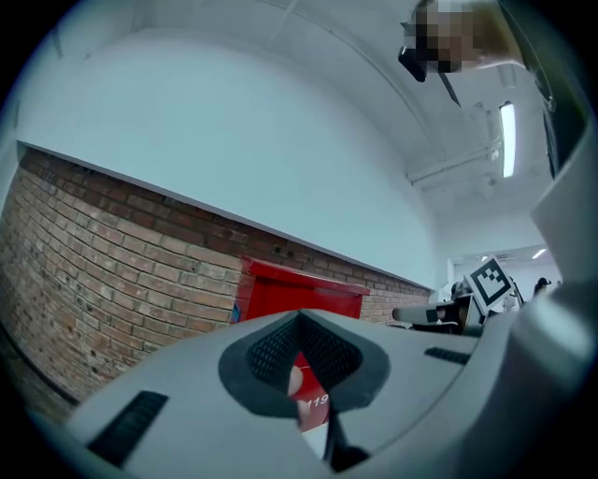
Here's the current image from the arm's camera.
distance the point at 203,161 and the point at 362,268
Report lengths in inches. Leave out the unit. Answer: 44.5
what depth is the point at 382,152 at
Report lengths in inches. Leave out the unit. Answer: 48.8
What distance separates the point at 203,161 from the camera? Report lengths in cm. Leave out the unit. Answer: 43.3
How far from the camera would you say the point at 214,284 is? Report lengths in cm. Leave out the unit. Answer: 52.3
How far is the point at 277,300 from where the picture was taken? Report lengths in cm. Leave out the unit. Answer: 25.3
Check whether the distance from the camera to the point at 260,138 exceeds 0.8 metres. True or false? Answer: false
